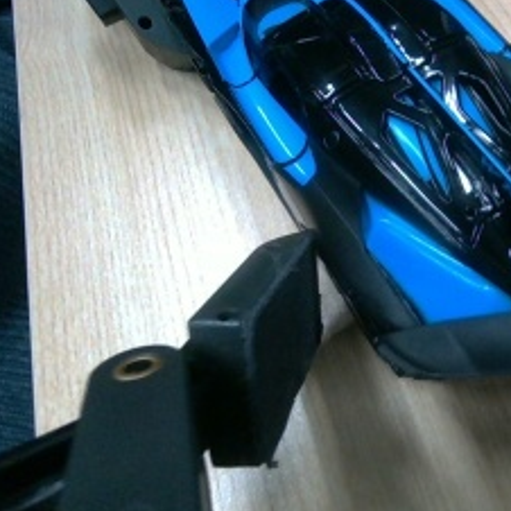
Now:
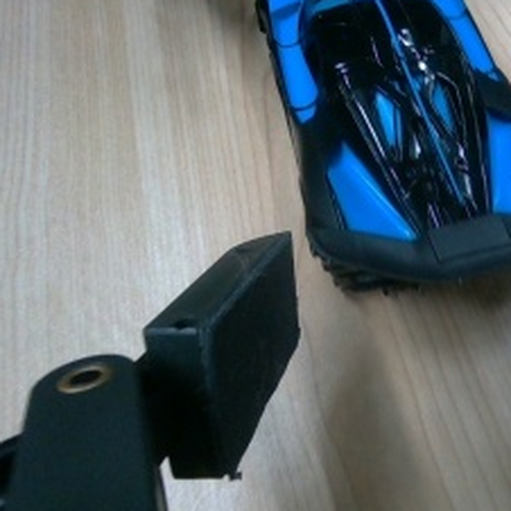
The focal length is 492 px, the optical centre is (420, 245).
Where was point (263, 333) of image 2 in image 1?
on the gripper
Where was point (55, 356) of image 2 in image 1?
hidden
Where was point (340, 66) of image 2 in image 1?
moved
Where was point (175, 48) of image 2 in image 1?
out of view
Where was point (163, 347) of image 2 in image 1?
on the gripper
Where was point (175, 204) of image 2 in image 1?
out of view
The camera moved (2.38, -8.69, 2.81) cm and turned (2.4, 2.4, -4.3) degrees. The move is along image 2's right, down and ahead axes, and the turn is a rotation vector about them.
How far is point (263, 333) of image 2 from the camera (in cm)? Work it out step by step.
In image 1: it moves with the camera, so can't triangulate
Depth ≈ 7.9 cm
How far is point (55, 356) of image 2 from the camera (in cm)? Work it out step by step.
In image 1: hidden, so can't triangulate
Depth ≈ 12.2 cm
